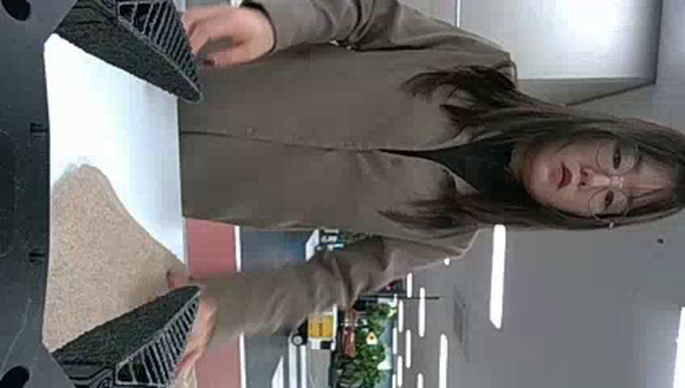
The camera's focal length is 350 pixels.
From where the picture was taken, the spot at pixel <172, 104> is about 518 millimetres away.
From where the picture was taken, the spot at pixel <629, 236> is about 2090 millimetres away.
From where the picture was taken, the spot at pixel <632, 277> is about 2069 millimetres away.
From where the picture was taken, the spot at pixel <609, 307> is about 2253 millimetres away.
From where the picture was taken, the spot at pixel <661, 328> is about 1867 millimetres away.
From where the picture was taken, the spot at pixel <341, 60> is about 613 millimetres away.
